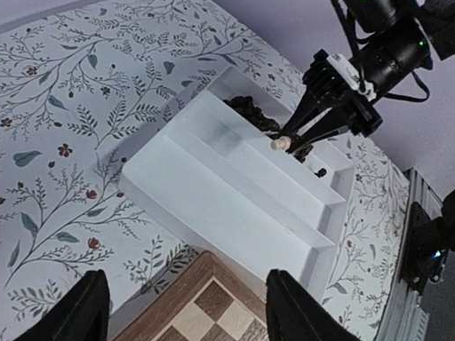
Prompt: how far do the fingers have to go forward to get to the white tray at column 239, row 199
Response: 232 millimeters

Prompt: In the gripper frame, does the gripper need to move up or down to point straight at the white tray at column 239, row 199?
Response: Down

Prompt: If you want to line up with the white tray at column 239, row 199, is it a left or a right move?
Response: Right

